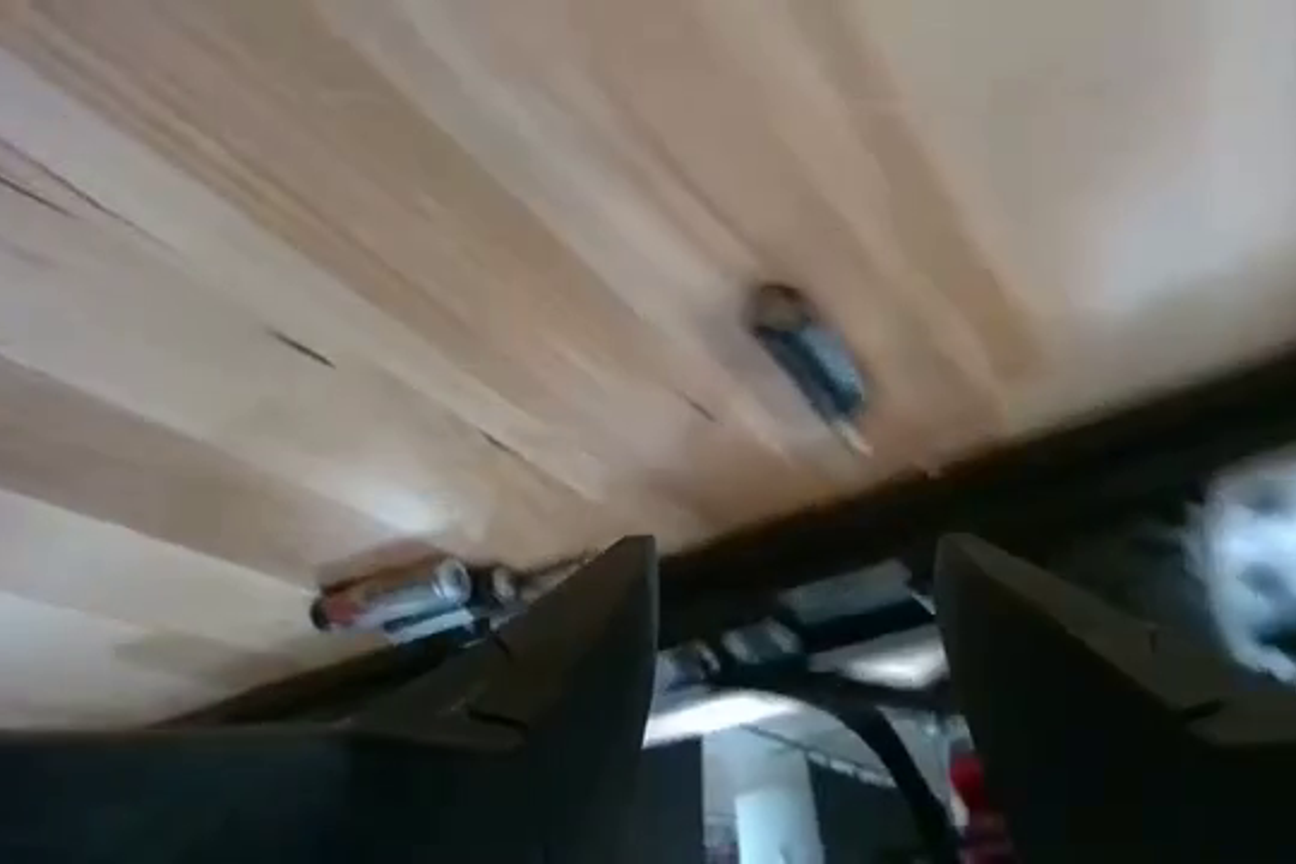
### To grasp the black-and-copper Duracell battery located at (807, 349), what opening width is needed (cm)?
1.2cm.

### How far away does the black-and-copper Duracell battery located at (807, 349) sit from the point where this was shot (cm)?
14.4cm.

